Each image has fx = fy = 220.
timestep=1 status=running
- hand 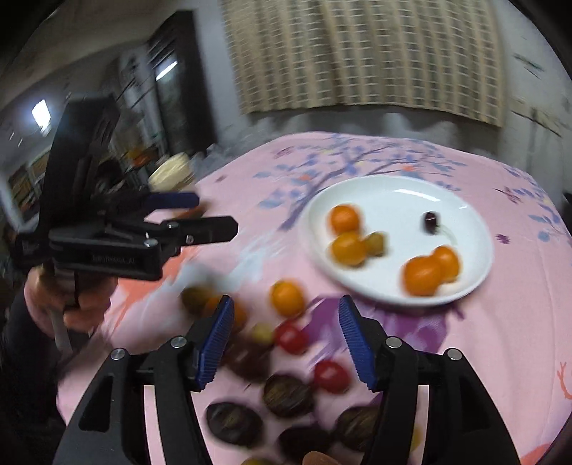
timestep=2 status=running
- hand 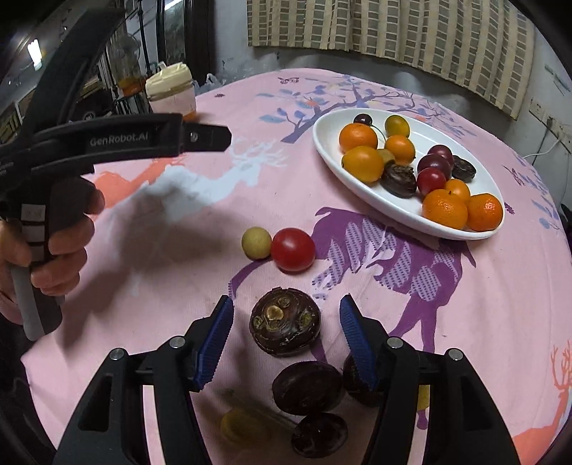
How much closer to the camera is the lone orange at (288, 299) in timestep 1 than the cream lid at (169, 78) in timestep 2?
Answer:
3.4 centimetres
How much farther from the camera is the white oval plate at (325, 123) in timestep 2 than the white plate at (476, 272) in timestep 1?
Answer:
7.4 centimetres
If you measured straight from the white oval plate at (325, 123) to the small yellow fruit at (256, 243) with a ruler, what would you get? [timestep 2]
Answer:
18.8 centimetres
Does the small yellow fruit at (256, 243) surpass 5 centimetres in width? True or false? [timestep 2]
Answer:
false
